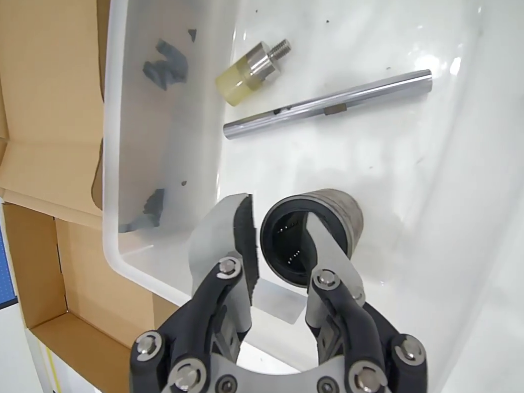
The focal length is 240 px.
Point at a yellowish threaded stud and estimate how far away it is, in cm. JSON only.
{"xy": [252, 72], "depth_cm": 18.4}
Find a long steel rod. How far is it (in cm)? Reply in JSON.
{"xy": [328, 105], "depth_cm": 16.9}
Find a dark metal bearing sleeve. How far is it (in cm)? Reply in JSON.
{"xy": [334, 216], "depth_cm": 12.4}
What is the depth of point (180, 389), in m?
0.06
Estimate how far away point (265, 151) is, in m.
0.20
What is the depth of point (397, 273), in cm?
17.5
